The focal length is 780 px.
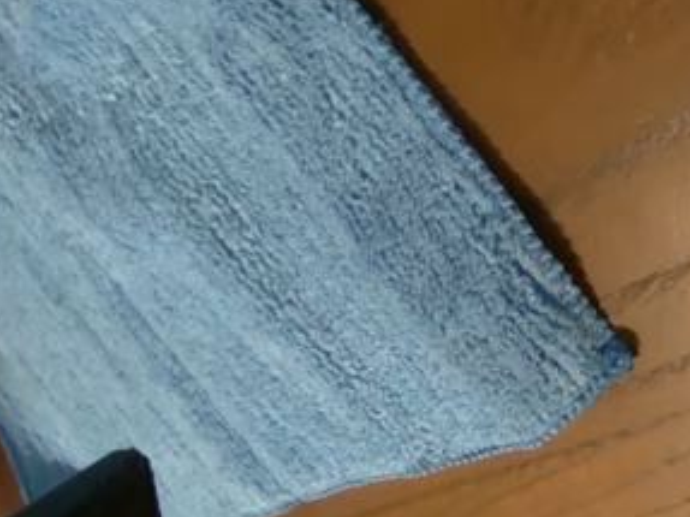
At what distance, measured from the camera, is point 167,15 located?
17.1 centimetres

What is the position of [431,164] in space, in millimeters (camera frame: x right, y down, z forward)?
(16, -17, 144)

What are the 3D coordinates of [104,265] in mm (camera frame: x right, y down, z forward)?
(-71, 2, 242)

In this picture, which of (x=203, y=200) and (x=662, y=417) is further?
(x=203, y=200)

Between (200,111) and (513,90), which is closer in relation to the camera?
(513,90)

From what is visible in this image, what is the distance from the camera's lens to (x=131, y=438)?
0.296 m

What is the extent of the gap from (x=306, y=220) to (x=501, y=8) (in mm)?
71

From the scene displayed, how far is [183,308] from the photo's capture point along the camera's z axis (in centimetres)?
22.6

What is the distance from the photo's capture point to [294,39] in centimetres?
15.2

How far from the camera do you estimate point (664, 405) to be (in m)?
0.140

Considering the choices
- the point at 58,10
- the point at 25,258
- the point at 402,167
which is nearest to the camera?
the point at 402,167

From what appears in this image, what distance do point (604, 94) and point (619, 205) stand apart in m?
0.019

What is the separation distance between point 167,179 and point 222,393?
0.227 ft

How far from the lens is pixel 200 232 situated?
20.3cm

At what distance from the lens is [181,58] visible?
0.176 metres

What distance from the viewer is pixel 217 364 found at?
23.0 centimetres

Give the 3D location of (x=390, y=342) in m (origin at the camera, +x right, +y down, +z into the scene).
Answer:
(0.011, 0.019, 0.175)

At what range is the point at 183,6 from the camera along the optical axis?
6.55 inches

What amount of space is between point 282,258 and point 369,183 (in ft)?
0.124

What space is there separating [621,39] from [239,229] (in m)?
0.107

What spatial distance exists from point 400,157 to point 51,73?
0.111m

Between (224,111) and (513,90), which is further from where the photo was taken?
(224,111)

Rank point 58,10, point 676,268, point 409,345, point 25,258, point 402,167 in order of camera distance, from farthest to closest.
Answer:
point 25,258
point 58,10
point 409,345
point 402,167
point 676,268
